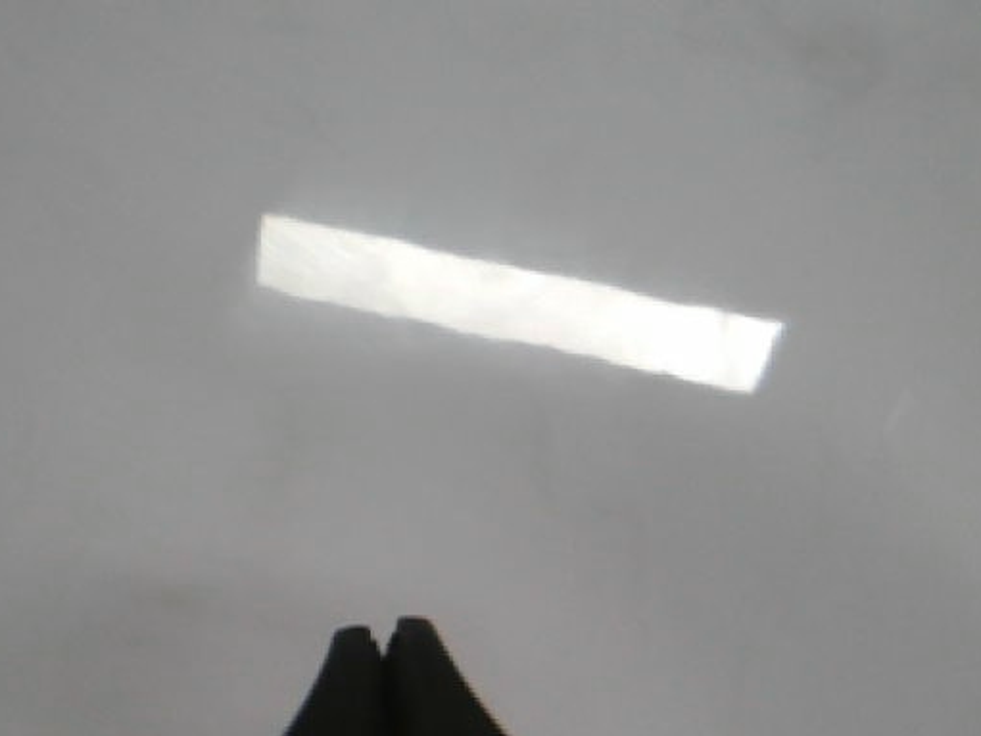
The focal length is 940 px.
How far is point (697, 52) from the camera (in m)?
0.227
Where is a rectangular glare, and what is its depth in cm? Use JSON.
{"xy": [511, 296], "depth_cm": 21.7}
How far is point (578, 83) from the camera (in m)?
0.226
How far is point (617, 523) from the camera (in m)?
0.203
